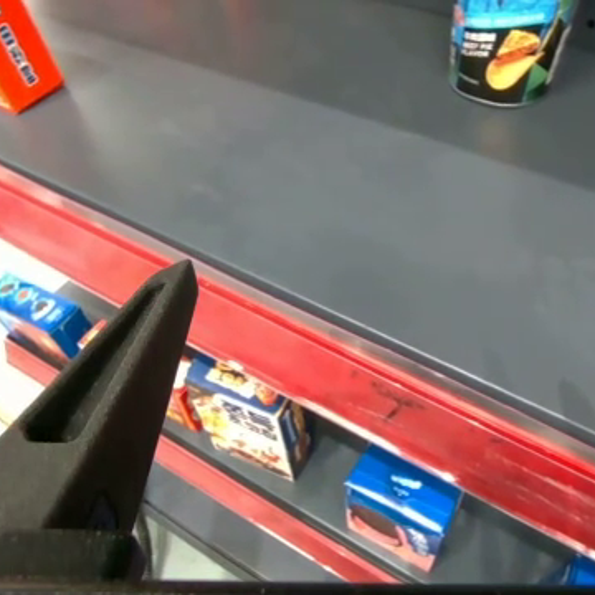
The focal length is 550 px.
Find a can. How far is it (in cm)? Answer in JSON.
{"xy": [509, 32], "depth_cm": 30.3}
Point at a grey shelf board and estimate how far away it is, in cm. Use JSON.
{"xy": [260, 129], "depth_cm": 31.3}
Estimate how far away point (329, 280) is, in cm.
24.7
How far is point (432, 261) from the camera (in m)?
0.260
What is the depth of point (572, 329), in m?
0.243
